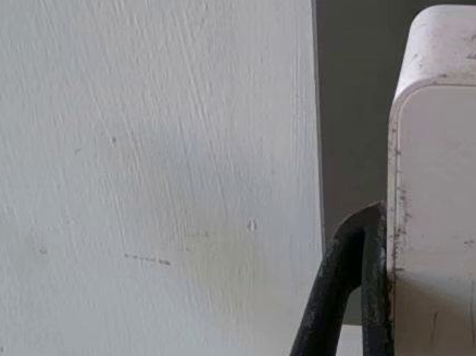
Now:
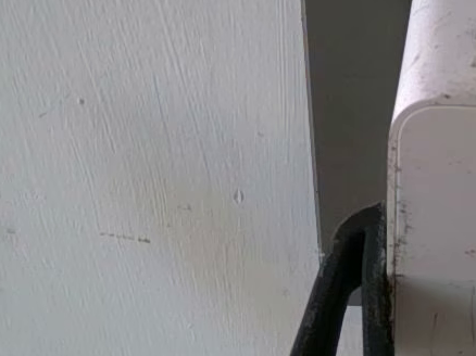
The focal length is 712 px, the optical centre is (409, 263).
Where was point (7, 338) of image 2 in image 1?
[34, 347]
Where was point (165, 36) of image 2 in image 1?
[192, 85]
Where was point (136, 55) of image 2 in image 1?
[165, 101]
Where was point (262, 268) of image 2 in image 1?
[271, 289]
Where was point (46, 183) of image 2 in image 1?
[77, 210]
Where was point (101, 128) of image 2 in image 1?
[130, 163]
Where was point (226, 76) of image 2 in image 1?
[245, 121]
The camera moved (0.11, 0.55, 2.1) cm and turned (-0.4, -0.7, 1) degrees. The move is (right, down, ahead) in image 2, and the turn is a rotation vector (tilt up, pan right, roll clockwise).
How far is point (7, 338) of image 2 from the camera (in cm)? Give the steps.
Same point in image 1: (34, 347)
Lens distortion: small
With the camera's turn undone = (34, 347) rotated by (0.4, 0.7, -1) degrees = (47, 348)
Disparity in x = 47 - 7 = 40 px
Pixels from centre = 47 - 409 = -362 px
Depth = (focal length * move right - pixels from centre * move ahead) / disparity = (712 * 0.11 - (-362) * 2.1) / 40 = (78.32 - (-760.2)) / 40 = 838.52 / 40 = 21.0 cm
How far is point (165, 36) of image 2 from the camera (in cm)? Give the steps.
Same point in image 1: (192, 85)
Lens distortion: small
With the camera's turn undone = (192, 85) rotated by (0.4, 0.7, -1) degrees = (198, 84)
Disparity in y = 84 - 36 = 48 px
Pixels from centre = 84 - 263 = -179 px
Depth = (focal length * move down - pixels from centre * move ahead) / disparity = (712 * 0.55 - (-179) * 2.1) / 48 = (391.6 - (-375.9)) / 48 = 767.5 / 48 = 16.0 cm
